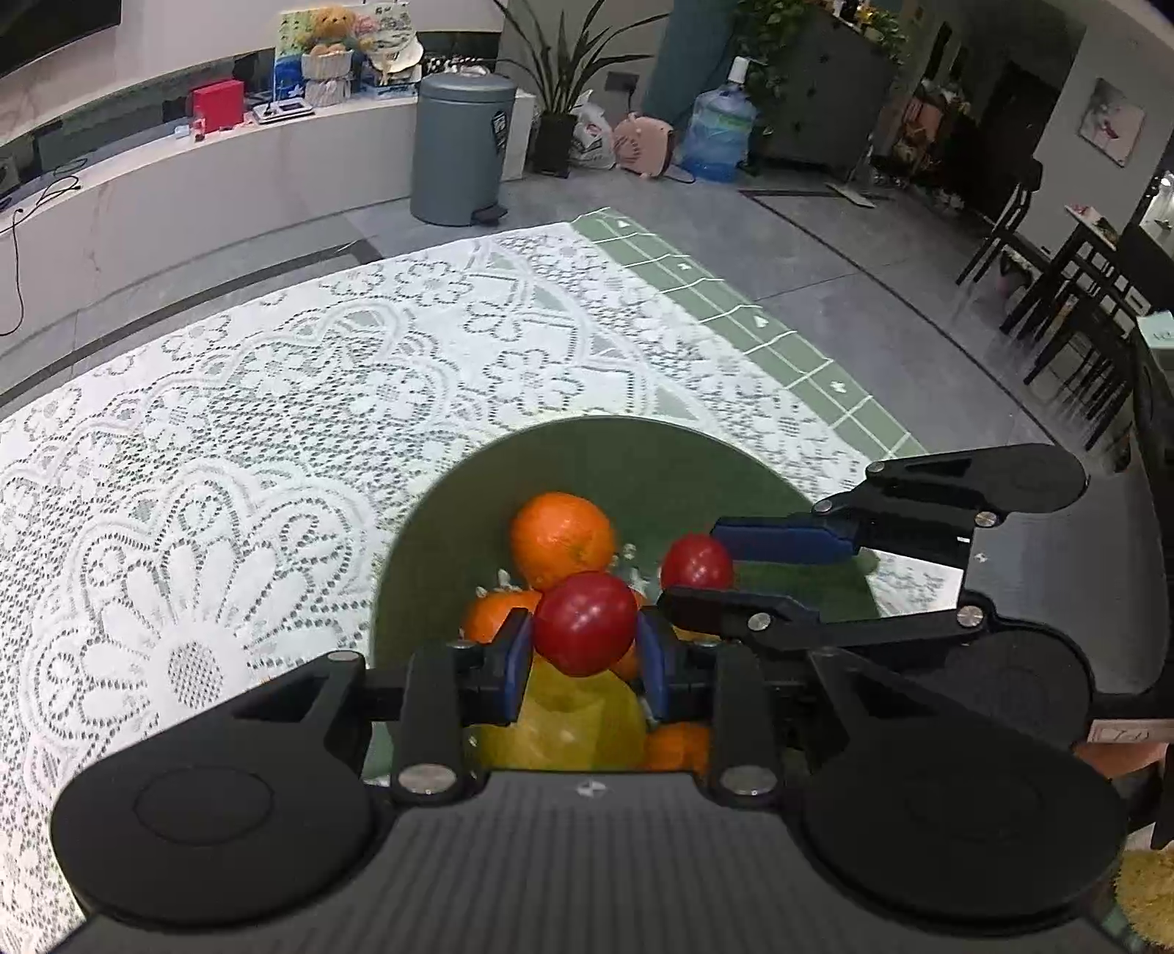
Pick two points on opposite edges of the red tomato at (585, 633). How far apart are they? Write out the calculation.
True size: about 2.9 cm
Opposite edges: (585, 572), (585, 676)
Size in the image = 676 - 572 = 104 px
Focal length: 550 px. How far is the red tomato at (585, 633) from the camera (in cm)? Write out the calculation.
Depth = focal length * true size / size in the image = 550 * 2.9 / 104 = 15.3 cm
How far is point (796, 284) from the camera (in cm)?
153.2
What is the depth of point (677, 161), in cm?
200.4
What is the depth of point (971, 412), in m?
1.35
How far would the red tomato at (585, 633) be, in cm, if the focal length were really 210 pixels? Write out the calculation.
Depth = focal length * true size / size in the image = 210 * 2.9 / 104 = 5.9 cm
